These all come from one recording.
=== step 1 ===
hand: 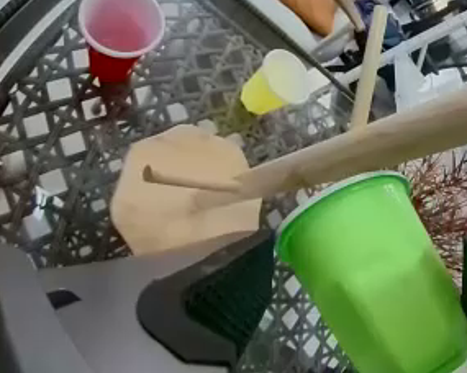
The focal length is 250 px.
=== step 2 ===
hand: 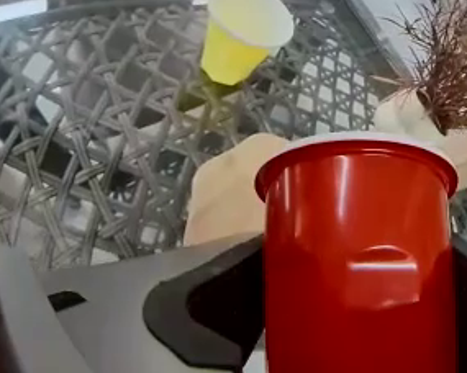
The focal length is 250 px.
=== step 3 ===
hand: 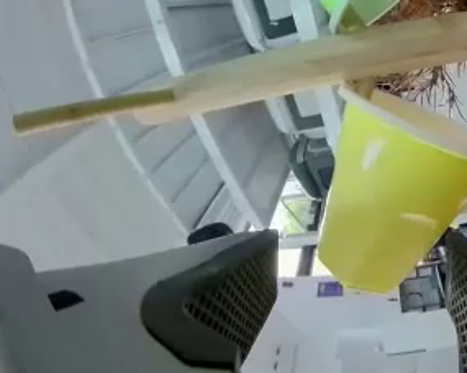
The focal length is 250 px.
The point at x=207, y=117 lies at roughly 33.4 inches from the camera.
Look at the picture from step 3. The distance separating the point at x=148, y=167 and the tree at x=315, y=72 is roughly 45.8 inches.
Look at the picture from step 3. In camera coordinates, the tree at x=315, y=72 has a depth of 3.4 inches.
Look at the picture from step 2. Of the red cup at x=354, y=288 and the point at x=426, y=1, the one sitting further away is the point at x=426, y=1.
